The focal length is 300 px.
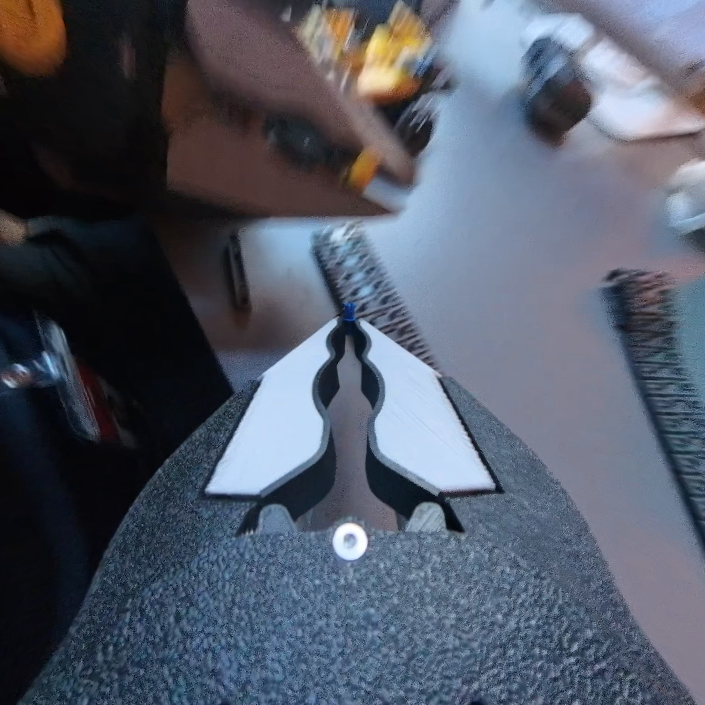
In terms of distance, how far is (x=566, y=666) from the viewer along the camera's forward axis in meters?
0.039

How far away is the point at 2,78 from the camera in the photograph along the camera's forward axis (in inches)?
3.88

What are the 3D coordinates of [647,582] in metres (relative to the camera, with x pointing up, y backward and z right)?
(-0.122, -0.157, 0.157)

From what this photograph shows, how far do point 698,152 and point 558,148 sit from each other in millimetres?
197

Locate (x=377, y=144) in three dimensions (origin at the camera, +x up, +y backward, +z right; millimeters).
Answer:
(89, -127, 11)

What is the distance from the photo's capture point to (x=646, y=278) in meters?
0.220

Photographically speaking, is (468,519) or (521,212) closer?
(468,519)

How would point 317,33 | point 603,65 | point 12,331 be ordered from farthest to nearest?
point 603,65
point 317,33
point 12,331

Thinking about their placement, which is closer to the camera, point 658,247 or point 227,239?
point 227,239

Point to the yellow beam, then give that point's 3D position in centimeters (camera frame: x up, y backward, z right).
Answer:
[362,172], at (7.7, -12.6, 0.4)

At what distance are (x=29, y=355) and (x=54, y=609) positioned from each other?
0.473 feet

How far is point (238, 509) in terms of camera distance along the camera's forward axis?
60 millimetres

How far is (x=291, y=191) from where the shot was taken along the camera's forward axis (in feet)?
0.419

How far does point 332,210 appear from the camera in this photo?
13.5cm

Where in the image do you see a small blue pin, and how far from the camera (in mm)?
(349, 312), 143 mm

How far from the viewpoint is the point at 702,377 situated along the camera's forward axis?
0.714 ft

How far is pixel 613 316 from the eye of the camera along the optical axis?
0.746 ft

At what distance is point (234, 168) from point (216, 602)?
5.48 inches

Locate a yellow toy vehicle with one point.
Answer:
(381, 65)

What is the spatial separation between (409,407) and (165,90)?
146 millimetres
